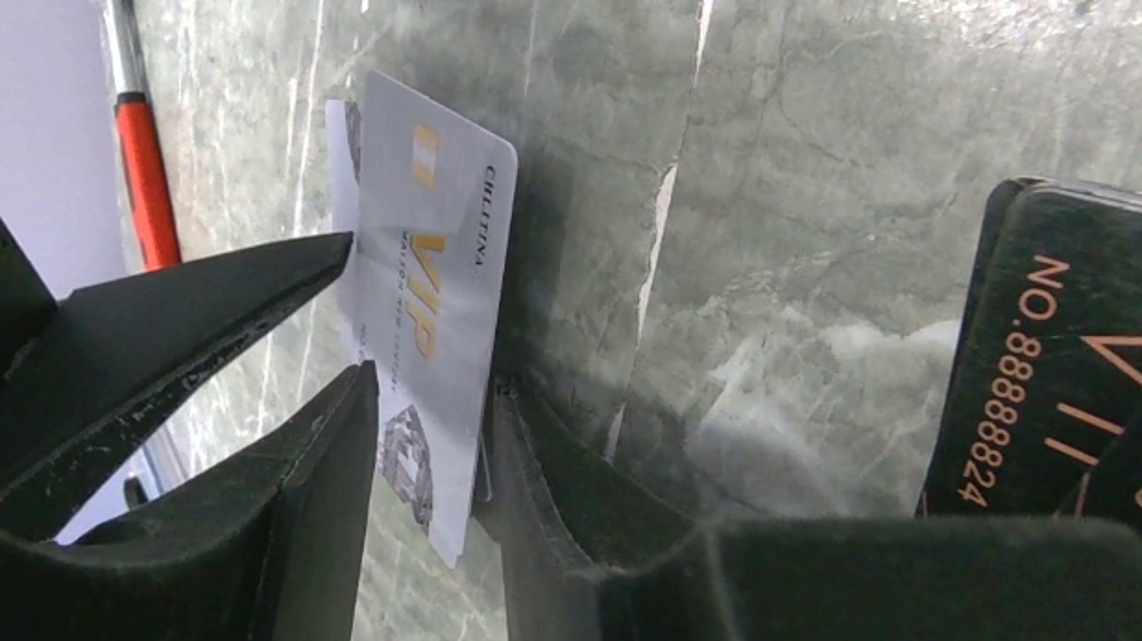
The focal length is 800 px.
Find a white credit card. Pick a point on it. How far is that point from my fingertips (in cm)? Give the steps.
Where the fingertips would meet: pixel (434, 383), depth ≈ 14.9 cm
White credit card: pixel (437, 174), depth ≈ 14.4 cm
Ahead = object depth - fingertip depth = 14.4 - 14.9 = -0.5 cm
Right of the fingertips ≈ 0.1 cm
Down from the fingertips ≈ -3.8 cm
Total distance = √(ahead² + right² + down²) = √((-0.5)² + 0.1² + (-3.8)²) = 3.8 cm
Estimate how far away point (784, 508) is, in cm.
10.2
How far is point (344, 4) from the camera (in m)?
0.19
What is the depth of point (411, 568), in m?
0.21
